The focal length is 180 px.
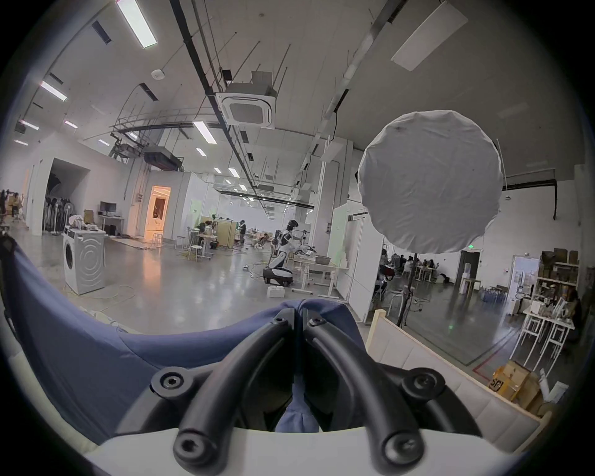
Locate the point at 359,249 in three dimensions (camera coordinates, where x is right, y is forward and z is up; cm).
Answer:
(120.2, 327.8, -21.6)

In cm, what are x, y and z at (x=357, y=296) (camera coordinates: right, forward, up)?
(108.3, 298.3, -105.3)

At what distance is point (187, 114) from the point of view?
4472mm

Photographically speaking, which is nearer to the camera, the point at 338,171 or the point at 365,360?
the point at 365,360

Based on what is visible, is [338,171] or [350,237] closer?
[350,237]

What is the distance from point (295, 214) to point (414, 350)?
6.860m

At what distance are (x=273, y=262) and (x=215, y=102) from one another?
384.3 centimetres

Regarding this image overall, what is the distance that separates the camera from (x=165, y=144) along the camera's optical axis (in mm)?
5066

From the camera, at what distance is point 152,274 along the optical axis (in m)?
2.822

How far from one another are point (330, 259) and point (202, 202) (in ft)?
19.138

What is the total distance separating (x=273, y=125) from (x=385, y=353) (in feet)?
12.188

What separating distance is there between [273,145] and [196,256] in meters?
5.311

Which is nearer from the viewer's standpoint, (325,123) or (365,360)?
(365,360)

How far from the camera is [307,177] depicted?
7192mm

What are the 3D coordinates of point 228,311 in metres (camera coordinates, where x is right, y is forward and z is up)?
(-1.037, 2.370, -1.095)

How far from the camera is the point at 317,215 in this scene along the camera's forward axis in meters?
5.883

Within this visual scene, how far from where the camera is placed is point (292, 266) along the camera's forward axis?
5.059m

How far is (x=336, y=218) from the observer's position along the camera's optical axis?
448.3 cm

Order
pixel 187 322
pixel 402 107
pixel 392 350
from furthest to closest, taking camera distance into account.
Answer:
pixel 402 107 → pixel 187 322 → pixel 392 350

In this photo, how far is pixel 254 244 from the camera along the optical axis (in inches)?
275.90

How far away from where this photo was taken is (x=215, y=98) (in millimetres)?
2550

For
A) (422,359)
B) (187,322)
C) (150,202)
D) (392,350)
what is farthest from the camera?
(150,202)

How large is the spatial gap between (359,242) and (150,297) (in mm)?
3827
